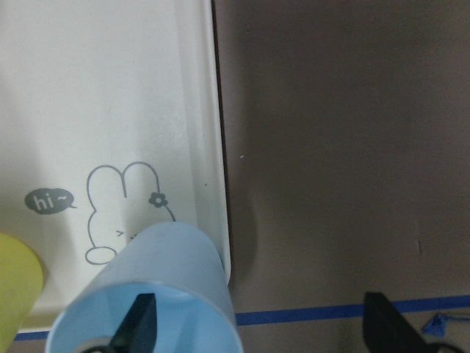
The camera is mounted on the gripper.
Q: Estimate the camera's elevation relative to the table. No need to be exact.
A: 8in
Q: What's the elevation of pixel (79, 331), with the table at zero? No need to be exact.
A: 3in
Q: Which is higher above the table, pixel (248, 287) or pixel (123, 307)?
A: Pixel (123, 307)
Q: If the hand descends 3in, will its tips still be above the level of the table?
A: No
